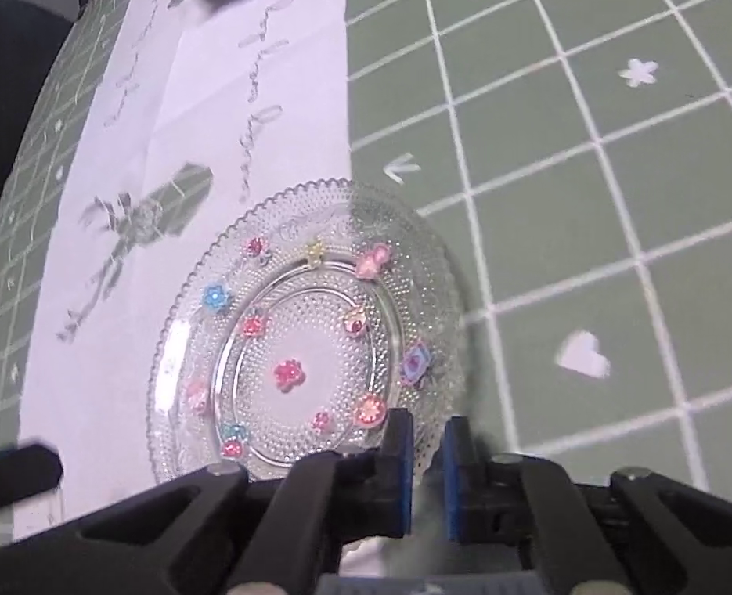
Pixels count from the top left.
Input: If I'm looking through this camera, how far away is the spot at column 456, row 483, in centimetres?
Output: 9.9 cm
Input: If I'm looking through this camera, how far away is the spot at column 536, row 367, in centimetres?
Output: 17.2 cm
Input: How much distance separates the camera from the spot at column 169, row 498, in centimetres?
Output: 8.3 cm
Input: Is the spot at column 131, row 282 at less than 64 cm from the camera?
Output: yes
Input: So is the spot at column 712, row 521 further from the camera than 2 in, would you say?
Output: yes
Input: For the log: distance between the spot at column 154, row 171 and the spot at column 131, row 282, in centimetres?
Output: 8.0 cm
